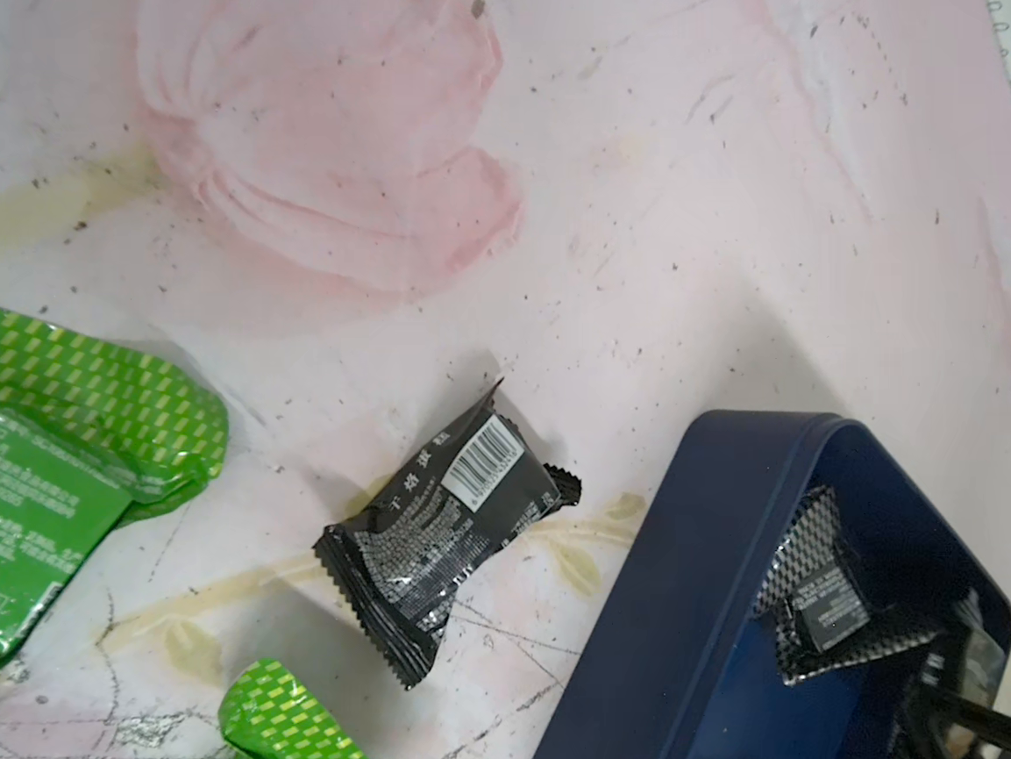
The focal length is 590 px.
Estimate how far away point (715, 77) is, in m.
0.237
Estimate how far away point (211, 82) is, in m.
0.153
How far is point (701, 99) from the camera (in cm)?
23.4
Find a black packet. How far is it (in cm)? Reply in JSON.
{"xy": [470, 490], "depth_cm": 17.2}
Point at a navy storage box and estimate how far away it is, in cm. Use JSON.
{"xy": [674, 694], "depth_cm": 18.8}
